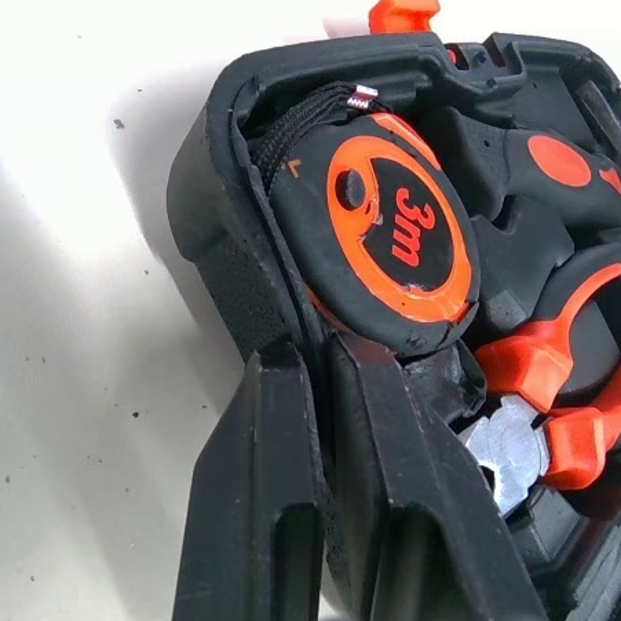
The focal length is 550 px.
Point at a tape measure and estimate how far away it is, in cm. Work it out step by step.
Position in the image: (372, 218)
Opposite edges: (330, 124), (432, 350)
Size in pixels = √((432 − 330)² + (350 − 124)²) = 248 px
Physical size ≈ 5.2 cm
Depth = focal length × physical size ÷ size in pixels = 550 × 5.2 ÷ 248 = 11.5 cm
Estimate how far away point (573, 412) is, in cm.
13.7
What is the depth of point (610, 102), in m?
0.201
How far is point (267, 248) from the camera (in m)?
0.095
